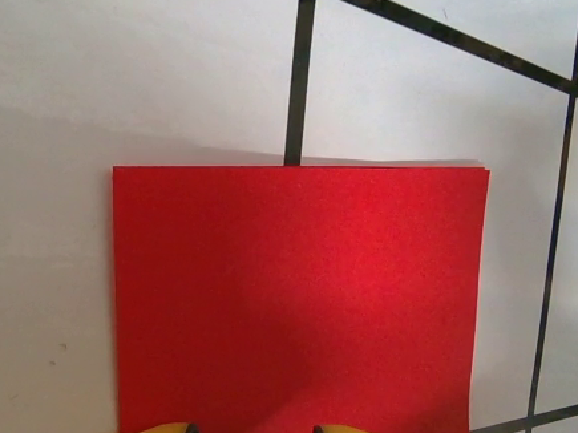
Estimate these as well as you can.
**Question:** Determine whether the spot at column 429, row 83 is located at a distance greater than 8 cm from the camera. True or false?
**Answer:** True.

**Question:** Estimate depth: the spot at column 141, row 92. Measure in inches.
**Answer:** 3.3 in or so.

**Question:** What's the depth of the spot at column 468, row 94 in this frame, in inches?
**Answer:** 5.2 in from the camera.

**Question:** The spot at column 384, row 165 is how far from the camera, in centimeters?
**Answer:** 11.7 cm, roughly.

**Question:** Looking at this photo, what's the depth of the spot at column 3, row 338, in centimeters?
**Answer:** 7.1 cm.

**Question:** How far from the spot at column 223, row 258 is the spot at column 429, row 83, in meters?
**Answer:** My estimate is 0.065 m.

